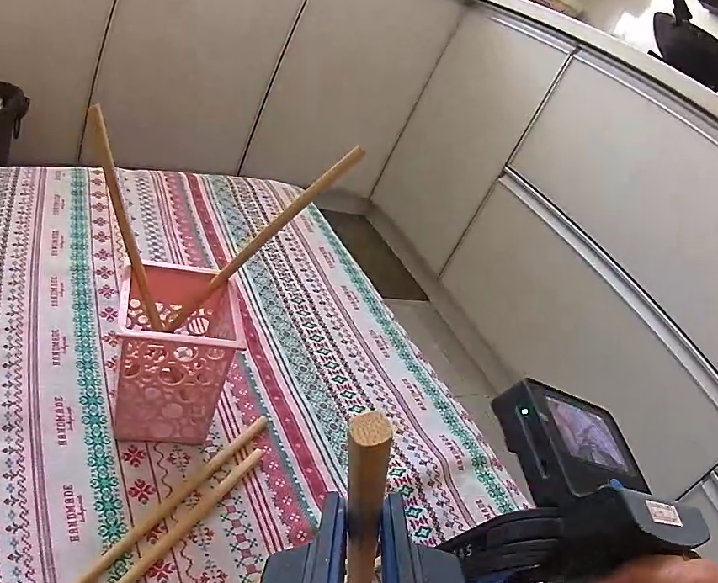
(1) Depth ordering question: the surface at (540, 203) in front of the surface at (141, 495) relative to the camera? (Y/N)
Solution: N
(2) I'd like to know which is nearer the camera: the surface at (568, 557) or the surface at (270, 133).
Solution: the surface at (568, 557)
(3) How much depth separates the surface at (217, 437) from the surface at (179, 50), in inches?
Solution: 24.5 inches
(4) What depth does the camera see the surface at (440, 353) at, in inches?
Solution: 44.7 inches
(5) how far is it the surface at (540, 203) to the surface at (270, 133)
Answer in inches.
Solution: 25.3 inches
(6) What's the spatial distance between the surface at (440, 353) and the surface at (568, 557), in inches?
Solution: 37.4 inches
